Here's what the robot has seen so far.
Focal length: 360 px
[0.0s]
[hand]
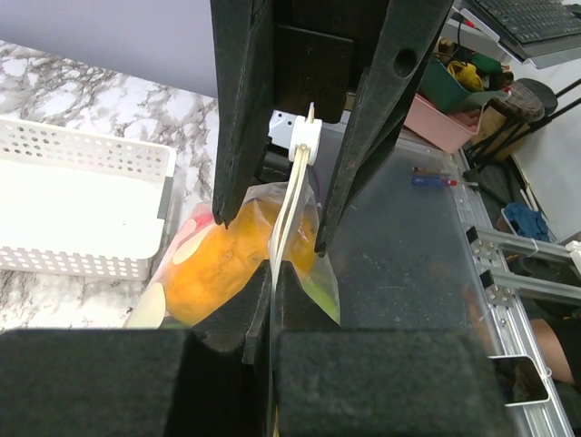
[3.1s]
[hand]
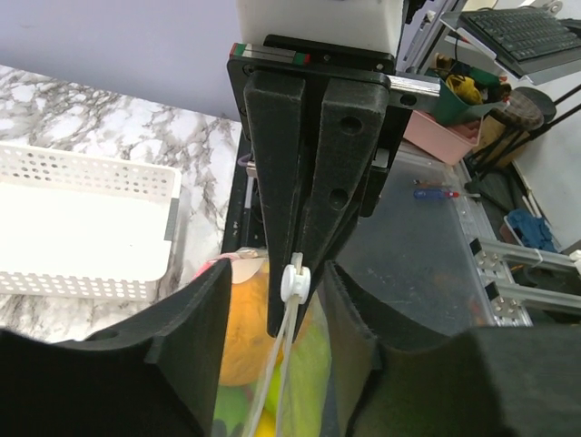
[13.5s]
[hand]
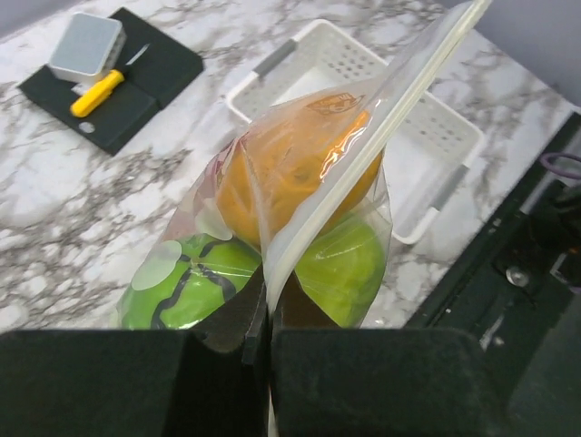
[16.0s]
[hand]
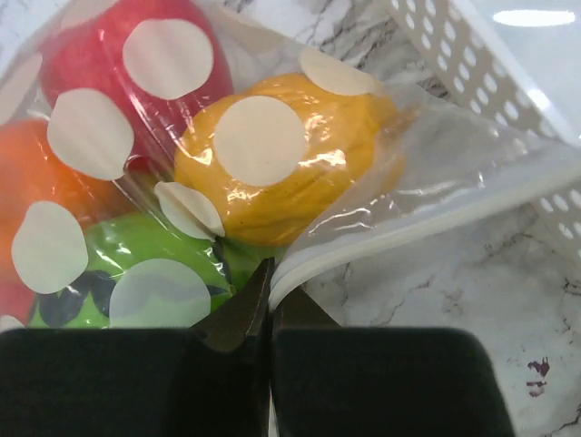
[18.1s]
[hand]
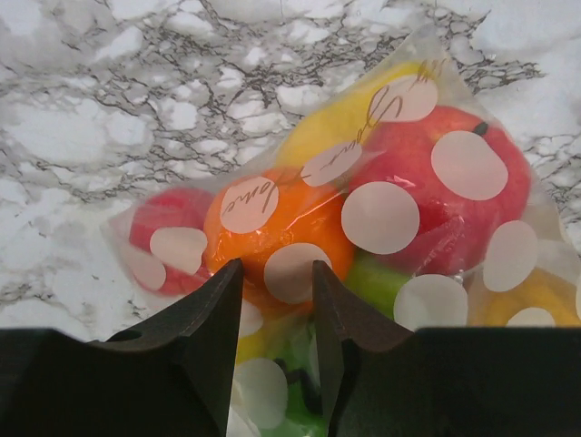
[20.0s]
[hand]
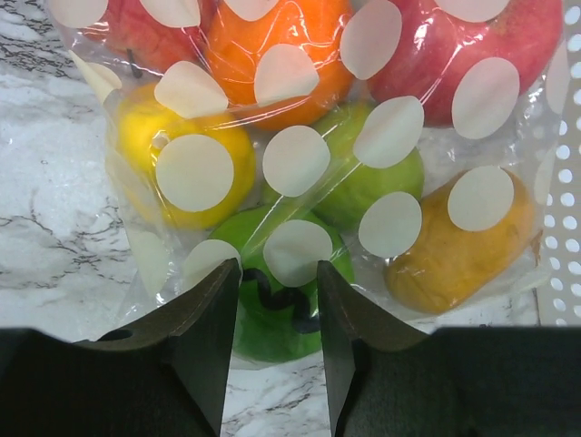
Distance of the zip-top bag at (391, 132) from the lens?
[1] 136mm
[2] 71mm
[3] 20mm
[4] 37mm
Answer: 1
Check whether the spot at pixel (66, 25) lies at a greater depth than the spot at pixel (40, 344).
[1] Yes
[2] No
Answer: 1
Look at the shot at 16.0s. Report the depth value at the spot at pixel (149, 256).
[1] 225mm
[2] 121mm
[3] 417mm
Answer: 2
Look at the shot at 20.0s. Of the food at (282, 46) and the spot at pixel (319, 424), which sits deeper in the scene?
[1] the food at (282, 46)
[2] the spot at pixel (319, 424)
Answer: 2
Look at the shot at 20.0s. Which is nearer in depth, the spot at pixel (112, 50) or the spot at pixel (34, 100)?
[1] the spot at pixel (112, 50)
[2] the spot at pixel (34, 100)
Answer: 1
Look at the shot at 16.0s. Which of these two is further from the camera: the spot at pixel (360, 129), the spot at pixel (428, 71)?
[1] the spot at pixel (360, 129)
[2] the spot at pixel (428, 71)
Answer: 2
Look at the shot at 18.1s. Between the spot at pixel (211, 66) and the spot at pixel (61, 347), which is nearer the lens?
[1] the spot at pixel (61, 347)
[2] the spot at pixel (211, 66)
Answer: 1
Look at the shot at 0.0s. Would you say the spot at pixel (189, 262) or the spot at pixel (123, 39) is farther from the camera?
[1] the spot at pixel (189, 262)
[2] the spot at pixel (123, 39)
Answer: 2
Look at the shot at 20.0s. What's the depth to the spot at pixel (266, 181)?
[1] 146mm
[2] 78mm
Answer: 1
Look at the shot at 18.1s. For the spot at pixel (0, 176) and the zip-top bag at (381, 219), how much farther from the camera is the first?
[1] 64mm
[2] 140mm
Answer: 2
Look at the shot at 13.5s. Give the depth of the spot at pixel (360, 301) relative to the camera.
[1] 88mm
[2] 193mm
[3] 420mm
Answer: 2
